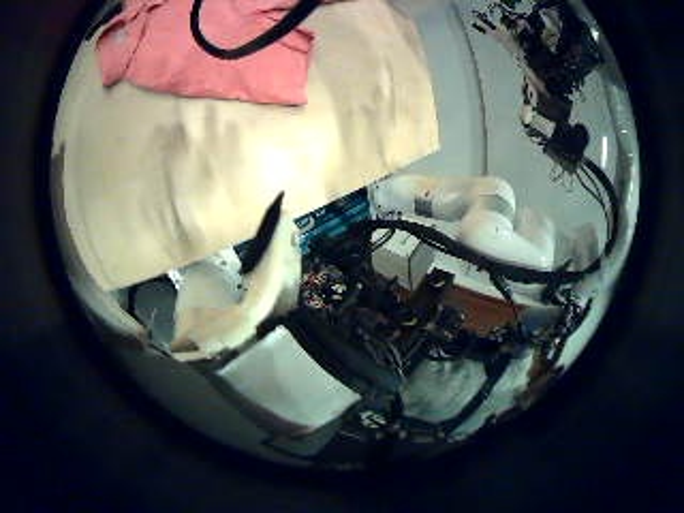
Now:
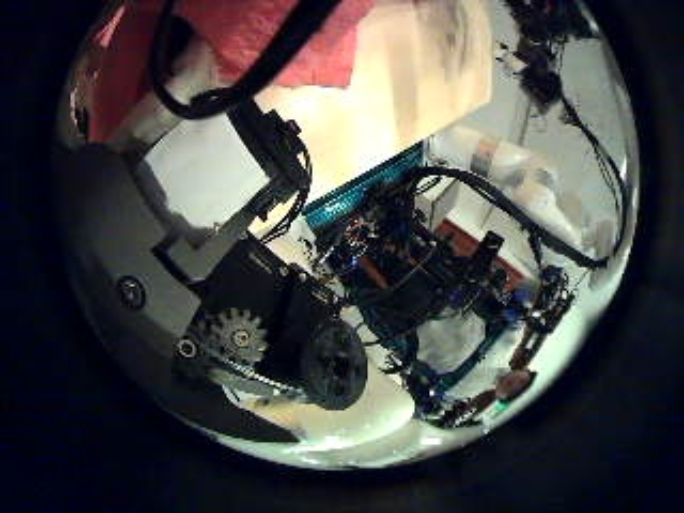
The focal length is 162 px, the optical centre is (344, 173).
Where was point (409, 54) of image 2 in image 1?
[329, 116]
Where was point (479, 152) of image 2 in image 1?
[419, 195]
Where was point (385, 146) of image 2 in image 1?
[312, 197]
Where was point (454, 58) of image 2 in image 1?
[384, 114]
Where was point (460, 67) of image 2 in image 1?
[393, 121]
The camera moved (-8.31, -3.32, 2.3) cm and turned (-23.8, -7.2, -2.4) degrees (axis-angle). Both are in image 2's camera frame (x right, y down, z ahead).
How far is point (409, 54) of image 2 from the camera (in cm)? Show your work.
Match in image 1: (329, 116)
Lens distortion: too large to triangulate
Depth ≈ 19.2 cm
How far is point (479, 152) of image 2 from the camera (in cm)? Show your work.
Match in image 1: (419, 195)
Lens distortion: too large to triangulate
Depth ≈ 27.7 cm
